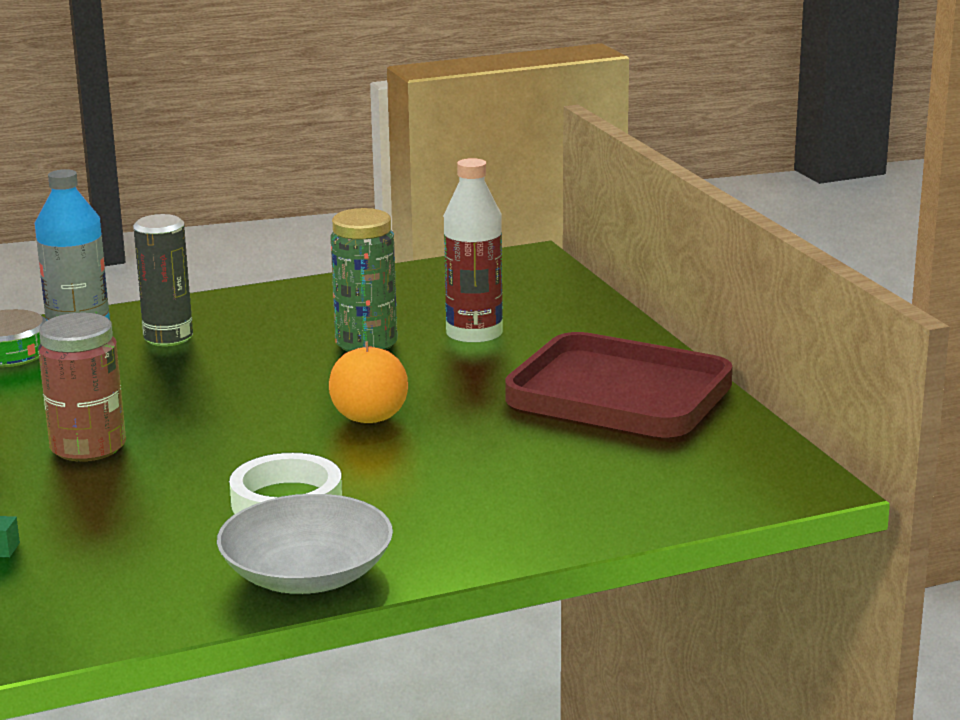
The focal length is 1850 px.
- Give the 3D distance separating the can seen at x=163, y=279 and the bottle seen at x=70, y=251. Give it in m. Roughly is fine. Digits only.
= 0.1
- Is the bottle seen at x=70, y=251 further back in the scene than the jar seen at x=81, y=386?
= yes
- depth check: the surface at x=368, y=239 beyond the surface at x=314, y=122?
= no
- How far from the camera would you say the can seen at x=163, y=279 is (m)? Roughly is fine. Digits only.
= 1.9
